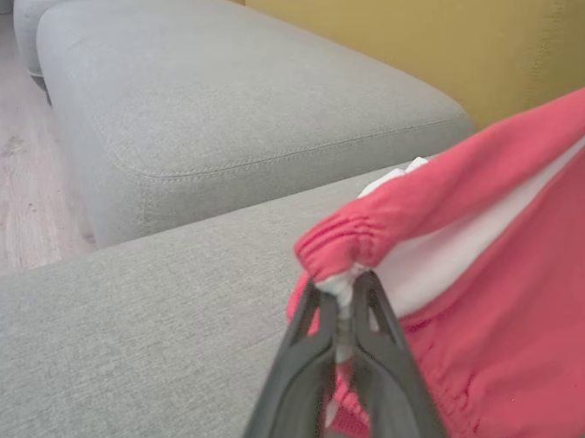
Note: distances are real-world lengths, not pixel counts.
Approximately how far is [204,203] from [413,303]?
36.9 centimetres

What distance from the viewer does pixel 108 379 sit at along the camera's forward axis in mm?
203

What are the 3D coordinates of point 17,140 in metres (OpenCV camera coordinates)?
(-0.775, -0.221, 1.296)

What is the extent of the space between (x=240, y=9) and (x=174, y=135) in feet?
2.650

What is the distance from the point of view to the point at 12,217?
3.199 feet

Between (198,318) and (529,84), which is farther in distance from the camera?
(529,84)

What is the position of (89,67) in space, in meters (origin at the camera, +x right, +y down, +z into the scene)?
(-0.323, -0.243, 0.731)

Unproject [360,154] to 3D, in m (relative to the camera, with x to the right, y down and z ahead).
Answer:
(0.091, -0.085, 0.559)

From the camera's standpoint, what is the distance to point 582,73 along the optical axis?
646 millimetres

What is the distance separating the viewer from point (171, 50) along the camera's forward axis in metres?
0.738

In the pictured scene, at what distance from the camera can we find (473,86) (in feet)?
2.302

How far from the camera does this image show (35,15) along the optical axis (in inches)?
52.65

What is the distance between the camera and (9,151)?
48.50 inches

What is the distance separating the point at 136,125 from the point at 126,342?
371 millimetres

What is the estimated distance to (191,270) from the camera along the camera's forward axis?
0.901 feet

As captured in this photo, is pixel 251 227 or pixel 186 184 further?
pixel 186 184

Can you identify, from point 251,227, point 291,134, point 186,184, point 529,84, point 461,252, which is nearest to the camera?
point 461,252

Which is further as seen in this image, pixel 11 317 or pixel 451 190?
pixel 11 317

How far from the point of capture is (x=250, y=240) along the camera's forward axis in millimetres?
304

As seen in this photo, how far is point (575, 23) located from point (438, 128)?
250 millimetres

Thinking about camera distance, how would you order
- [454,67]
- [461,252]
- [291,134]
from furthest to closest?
[454,67] > [291,134] > [461,252]

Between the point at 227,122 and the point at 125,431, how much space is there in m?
0.406

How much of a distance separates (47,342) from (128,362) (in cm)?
4.8
